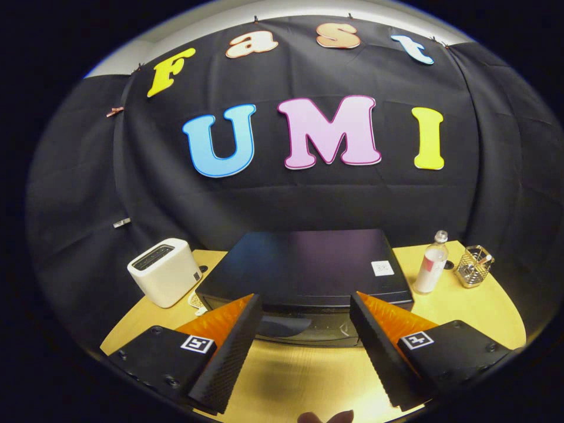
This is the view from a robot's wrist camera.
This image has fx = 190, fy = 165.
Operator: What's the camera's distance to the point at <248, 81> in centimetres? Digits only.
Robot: 60.7
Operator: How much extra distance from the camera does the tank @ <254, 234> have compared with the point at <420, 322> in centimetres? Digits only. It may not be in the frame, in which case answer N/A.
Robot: N/A
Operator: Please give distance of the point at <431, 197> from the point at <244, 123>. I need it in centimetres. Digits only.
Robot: 86.4
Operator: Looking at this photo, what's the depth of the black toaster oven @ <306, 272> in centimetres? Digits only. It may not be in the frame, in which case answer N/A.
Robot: 29.0
